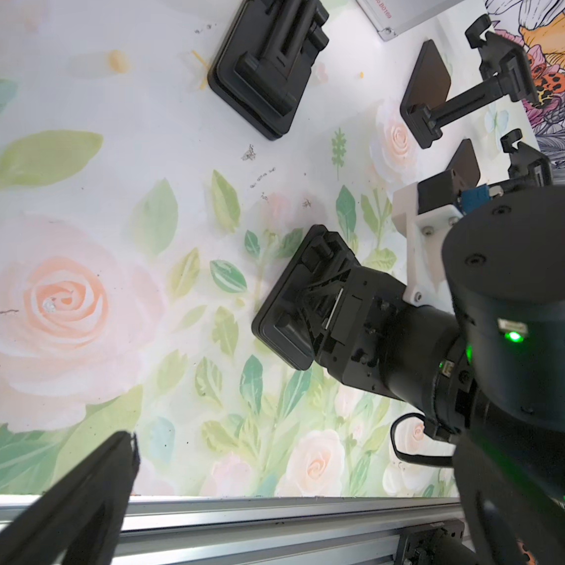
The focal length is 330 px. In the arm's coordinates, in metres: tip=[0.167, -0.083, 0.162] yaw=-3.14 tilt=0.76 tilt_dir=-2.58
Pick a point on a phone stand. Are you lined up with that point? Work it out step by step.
Phone stand: at (280, 331)
Going straight down, the gripper lands at: (145, 325)
Gap right in the image ≈ 0.101 m
Gap up in the image ≈ -0.019 m
Image right, in the arm's axes = (cos(yaw), sin(yaw)) = (cos(-3.14), sin(-3.14)) = (-1.000, -0.002)
Image up, in the arm's axes = (-sin(yaw), cos(yaw)) = (0.002, -1.000)
Move = gap right * image right + gap up * image up = 0.101 * (-1.000, -0.002) + (-0.019) * (0.002, -1.000) = (-0.101, 0.019) m
New position = tip + move = (0.167, -0.083) + (-0.101, 0.019) = (0.066, -0.064) m
Length of the move = sqrt((-0.101)^2 + 0.019^2) = 0.103 m
Lined up (within 0.02 m)? 0.103 >= 0.02, so no
